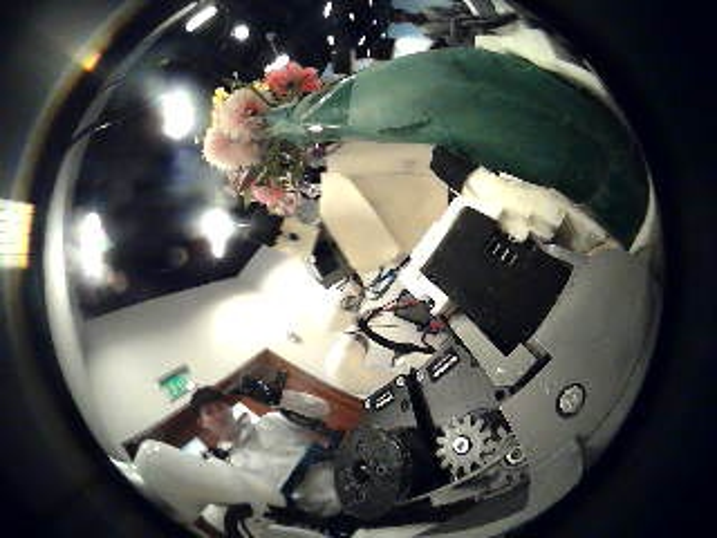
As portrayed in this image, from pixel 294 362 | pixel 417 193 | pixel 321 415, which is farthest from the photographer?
pixel 294 362

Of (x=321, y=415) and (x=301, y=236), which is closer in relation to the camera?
(x=301, y=236)

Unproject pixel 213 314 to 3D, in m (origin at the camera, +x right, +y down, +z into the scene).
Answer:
(-1.695, 0.604, 1.633)

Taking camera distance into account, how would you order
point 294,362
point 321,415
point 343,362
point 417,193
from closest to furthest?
point 417,193 < point 343,362 < point 321,415 < point 294,362

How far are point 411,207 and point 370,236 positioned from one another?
3.9cm

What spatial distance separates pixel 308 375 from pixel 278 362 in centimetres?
32.6

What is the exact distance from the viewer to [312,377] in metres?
1.450

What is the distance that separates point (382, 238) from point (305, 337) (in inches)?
78.94

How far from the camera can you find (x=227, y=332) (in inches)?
59.30

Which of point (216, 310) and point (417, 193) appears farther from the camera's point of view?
point (216, 310)

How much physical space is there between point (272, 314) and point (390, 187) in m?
2.279

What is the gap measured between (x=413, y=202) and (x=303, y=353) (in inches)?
76.72

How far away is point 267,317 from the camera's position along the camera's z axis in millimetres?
1958

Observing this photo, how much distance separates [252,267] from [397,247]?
302.4cm

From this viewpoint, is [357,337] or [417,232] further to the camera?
[357,337]

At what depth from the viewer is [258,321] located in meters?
1.856

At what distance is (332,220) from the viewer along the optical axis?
12.5 cm

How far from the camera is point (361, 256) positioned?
0.128m

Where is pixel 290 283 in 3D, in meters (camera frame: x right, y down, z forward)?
(-0.939, 0.273, 2.404)

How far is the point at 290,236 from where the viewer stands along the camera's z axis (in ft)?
0.421

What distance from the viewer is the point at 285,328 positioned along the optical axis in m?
1.890

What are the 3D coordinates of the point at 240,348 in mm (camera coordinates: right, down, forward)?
(-1157, 856, 1421)

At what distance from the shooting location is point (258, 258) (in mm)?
2719
